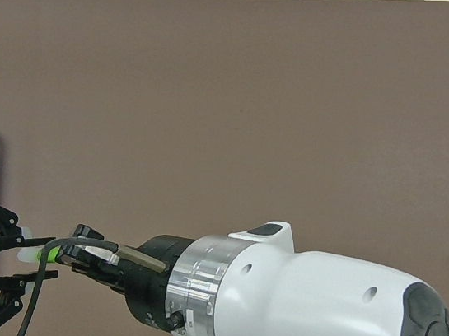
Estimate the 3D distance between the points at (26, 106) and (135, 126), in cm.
17.6
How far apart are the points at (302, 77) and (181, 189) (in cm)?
27.1
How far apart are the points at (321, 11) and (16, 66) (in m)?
0.506
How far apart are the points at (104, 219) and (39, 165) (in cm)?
13.4
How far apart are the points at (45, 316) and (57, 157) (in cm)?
24.8
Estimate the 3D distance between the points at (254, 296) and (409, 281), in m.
0.094
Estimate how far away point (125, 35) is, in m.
0.927
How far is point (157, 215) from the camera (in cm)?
88.2
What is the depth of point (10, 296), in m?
0.524
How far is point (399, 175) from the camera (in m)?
0.895
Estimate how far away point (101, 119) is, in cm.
89.9
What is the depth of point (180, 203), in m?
0.888
